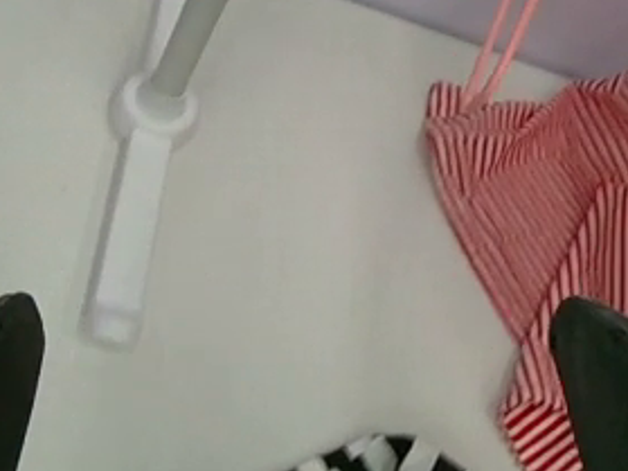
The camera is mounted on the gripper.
- Is it more than 30 centimetres from the camera to the point at (x=491, y=98)?
- yes
- how far away is the point at (x=230, y=409) from the camera in this shot
Use centimeters.
- 56.4 centimetres
- What distance separates the point at (x=530, y=138) from the camera, in centimeters?
- 78.1 centimetres
- I'm trying to figure out if the point at (x=228, y=418) or the point at (x=579, y=424) is closer to the camera. Which?
- the point at (x=579, y=424)
- How far back from the lens is the point at (x=52, y=280), in centimeters?
- 56.2 centimetres
- Where along the depth axis is the point at (x=230, y=57), counting from the camera, in centimeters?
- 71.1 centimetres
